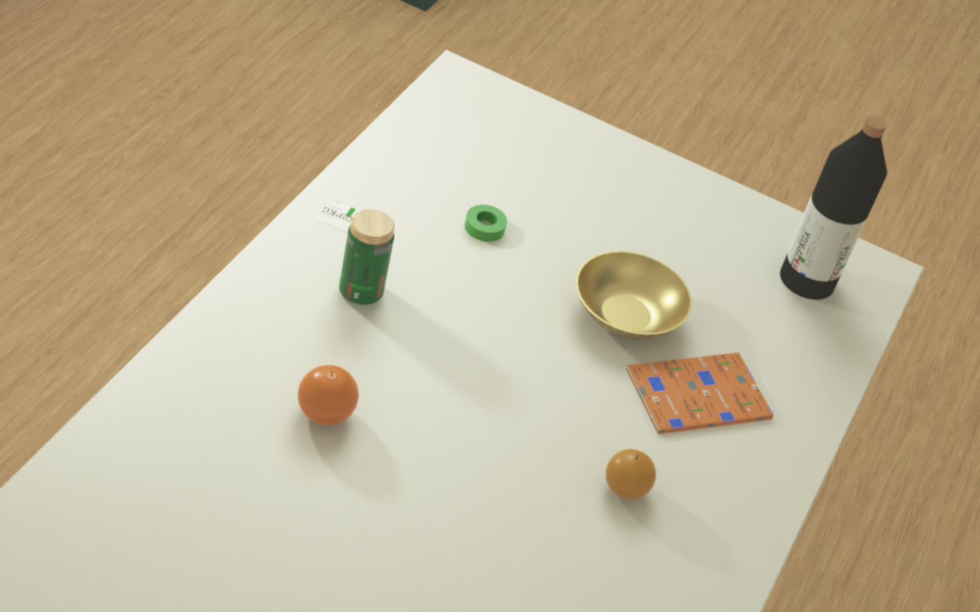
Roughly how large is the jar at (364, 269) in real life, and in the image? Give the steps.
True size ≈ 13.9 cm
Edge pixels: (359, 304), (375, 209)
Apparent size = √((375 - 359)² + (304 - 209)²) = 96 px
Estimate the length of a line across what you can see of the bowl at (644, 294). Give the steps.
True size ≈ 16.4 cm
Edge pixels: (578, 294), (690, 294)
Apparent size = 690 - 578 = 112 px
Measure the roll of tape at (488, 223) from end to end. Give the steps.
True size ≈ 6.2 cm
Edge pixels: (465, 218), (505, 228)
Apparent size = √((505 - 465)² + (228 - 218)²) = 41 px
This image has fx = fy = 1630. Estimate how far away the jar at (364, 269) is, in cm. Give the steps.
Distance from the camera = focal length × true size / apparent size = 1630 × 13.9 / 96 = 236.0 cm
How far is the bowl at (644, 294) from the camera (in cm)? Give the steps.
Distance from the camera = focal length × true size / apparent size = 1630 × 16.4 / 112 = 238.7 cm
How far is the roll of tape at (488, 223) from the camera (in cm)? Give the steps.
Distance from the camera = focal length × true size / apparent size = 1630 × 6.2 / 41 = 246.5 cm
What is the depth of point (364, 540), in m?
2.01
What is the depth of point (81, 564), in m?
1.91
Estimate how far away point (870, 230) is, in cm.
409.2
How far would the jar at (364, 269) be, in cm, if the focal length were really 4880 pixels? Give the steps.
Distance from the camera = focal length × true size / apparent size = 4880 × 13.9 / 96 = 706.6 cm
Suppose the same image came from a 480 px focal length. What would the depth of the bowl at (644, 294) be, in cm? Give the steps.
Distance from the camera = focal length × true size / apparent size = 480 × 16.4 / 112 = 70.3 cm
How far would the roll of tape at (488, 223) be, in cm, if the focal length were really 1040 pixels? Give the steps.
Distance from the camera = focal length × true size / apparent size = 1040 × 6.2 / 41 = 157.3 cm
